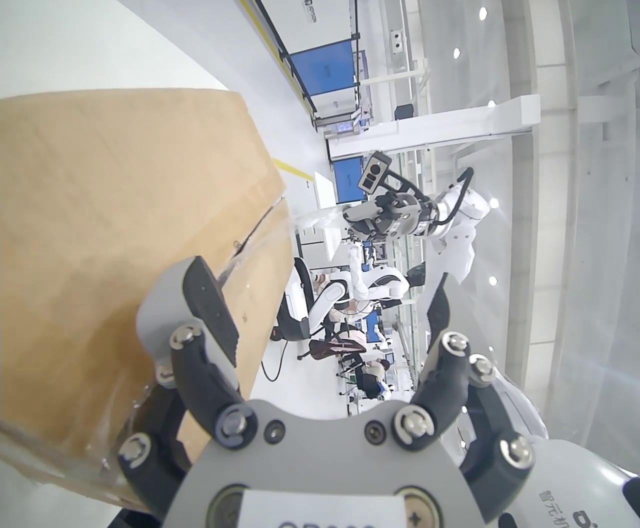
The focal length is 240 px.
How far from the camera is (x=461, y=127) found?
4504mm

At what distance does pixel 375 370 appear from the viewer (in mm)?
4486

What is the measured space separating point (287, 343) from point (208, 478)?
8.421 feet

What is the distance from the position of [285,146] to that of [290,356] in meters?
2.601

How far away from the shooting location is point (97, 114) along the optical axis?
4.22 inches

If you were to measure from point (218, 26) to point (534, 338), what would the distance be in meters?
6.515

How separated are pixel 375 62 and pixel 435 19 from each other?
134.4cm

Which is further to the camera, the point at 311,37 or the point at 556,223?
the point at 556,223

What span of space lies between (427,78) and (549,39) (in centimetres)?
220.6

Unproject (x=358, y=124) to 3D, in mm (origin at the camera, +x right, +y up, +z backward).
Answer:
(687, 3055, -5170)

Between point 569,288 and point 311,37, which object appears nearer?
point 311,37

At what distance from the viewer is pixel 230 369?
0.083 metres

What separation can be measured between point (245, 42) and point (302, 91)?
2.198 meters

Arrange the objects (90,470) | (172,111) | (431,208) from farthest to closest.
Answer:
(431,208) → (172,111) → (90,470)

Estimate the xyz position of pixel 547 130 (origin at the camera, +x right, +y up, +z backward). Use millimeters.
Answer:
(3490, 2114, -3498)

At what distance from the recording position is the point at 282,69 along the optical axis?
3.133 metres

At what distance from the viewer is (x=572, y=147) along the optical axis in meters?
3.480

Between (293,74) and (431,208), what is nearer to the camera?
(431,208)

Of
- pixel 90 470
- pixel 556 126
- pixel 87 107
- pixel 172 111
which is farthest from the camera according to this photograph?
pixel 556 126

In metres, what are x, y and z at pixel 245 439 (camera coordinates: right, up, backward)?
(-0.019, -0.042, -0.055)

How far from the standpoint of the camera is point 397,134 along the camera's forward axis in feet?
16.288

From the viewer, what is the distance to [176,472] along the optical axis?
0.062 meters

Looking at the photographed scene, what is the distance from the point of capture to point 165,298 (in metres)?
0.082
